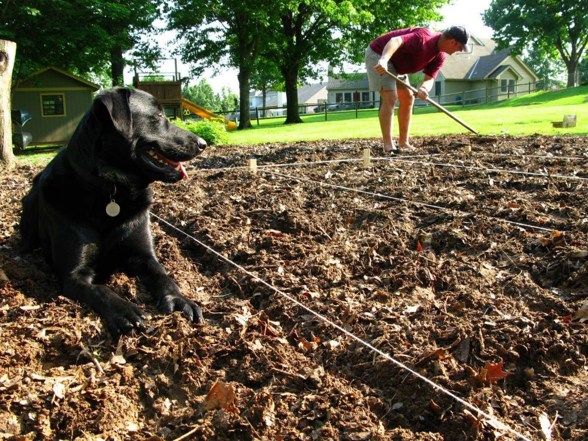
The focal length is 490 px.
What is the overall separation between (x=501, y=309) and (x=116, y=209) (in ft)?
7.89

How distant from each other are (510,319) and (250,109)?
3656 cm

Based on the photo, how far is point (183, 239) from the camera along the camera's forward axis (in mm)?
4277

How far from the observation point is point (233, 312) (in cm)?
285

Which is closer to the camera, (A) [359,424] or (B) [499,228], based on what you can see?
(A) [359,424]

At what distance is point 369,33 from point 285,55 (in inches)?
203

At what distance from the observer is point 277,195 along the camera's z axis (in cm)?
531

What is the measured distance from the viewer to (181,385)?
7.30 ft

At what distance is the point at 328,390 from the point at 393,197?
319 centimetres

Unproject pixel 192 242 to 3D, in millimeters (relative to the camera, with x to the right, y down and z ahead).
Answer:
(-864, 183, 4184)

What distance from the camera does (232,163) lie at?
8.00 m

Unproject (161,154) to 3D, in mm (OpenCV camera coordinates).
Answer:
(-882, -440, 3275)

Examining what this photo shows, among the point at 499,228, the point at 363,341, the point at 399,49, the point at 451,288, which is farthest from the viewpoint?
the point at 399,49

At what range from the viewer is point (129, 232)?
10.8 feet

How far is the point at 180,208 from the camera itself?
513 cm

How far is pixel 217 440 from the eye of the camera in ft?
6.14

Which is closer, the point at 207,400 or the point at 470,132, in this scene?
the point at 207,400

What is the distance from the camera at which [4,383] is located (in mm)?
2088

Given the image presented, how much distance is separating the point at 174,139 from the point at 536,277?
2.55 m

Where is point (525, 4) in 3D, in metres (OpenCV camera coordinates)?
(20.27, -18.91, 43.16)

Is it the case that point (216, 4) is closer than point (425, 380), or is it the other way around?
point (425, 380)

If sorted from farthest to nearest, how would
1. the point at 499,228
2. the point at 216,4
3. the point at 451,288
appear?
the point at 216,4, the point at 499,228, the point at 451,288

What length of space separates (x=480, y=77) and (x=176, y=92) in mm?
36504
